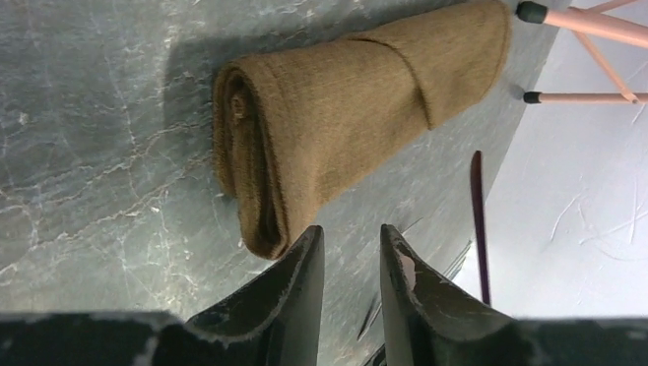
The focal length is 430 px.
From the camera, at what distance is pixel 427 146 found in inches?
14.63

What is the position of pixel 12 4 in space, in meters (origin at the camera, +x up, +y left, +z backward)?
(0.039, 0.068, -0.097)

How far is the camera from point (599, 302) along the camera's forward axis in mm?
765

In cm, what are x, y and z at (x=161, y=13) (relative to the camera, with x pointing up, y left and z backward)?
(4.9, 4.6, -12.4)

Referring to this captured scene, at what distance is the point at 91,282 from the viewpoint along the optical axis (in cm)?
14.8

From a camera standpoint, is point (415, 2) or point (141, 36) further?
point (415, 2)

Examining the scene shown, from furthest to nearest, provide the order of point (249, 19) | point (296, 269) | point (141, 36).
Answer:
point (249, 19) → point (141, 36) → point (296, 269)

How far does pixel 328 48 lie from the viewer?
0.169 meters

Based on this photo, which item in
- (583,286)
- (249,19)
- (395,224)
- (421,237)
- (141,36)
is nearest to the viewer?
(141,36)

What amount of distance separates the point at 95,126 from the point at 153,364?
0.108m

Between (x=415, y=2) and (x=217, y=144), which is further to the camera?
(x=415, y=2)

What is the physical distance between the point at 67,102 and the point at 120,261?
0.204 ft

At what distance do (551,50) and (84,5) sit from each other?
75.6cm

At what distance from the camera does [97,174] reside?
5.20 inches

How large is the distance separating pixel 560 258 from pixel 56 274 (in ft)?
2.780

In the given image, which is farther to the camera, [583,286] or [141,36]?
[583,286]

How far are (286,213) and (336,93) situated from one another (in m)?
0.051

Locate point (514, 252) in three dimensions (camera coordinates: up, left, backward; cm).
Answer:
(-14.0, -38.5, -83.4)

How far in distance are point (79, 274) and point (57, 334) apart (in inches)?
4.91

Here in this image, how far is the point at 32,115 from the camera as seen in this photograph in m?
0.110

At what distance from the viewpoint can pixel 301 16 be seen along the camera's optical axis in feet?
0.557

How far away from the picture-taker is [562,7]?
585 mm

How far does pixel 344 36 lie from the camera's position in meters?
0.189
